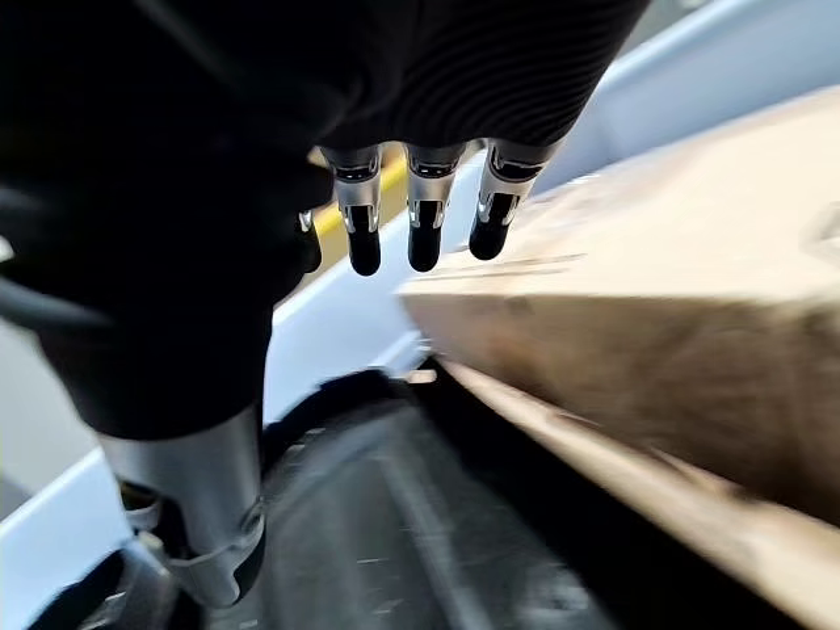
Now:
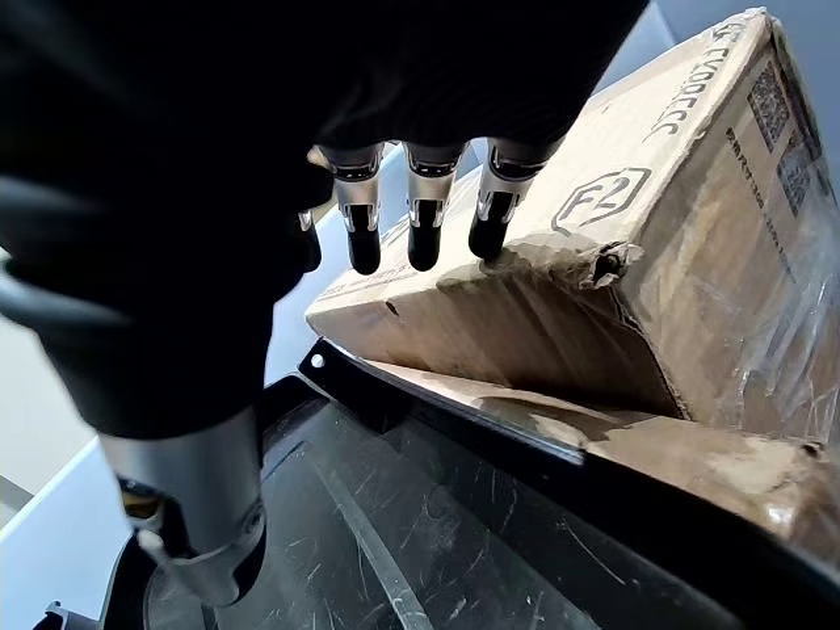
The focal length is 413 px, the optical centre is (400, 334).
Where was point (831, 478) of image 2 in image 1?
out of view
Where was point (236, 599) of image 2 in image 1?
on the gripper
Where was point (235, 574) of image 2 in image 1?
on the gripper
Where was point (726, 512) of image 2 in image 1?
out of view
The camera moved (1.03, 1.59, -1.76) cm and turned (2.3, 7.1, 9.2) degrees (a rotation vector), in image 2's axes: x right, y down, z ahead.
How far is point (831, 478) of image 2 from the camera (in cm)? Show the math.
Same point in image 1: out of view, so can't triangulate
Estimated depth ≈ 7.4 cm
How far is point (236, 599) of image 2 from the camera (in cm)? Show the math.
Same point in image 1: it moves with the camera, so can't triangulate
Estimated depth ≈ 8.3 cm
